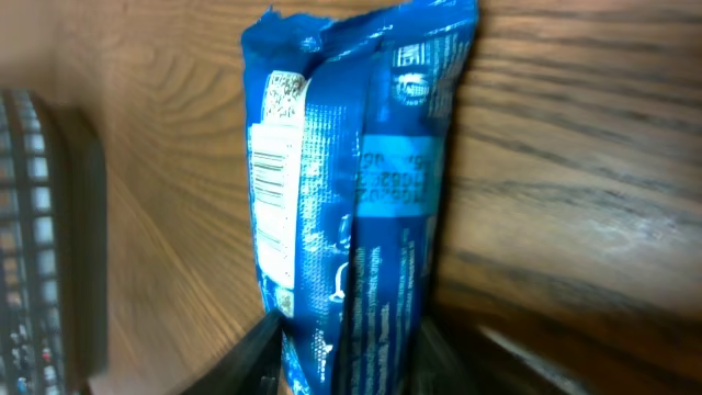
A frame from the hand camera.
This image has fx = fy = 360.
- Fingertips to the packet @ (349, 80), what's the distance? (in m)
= 0.063
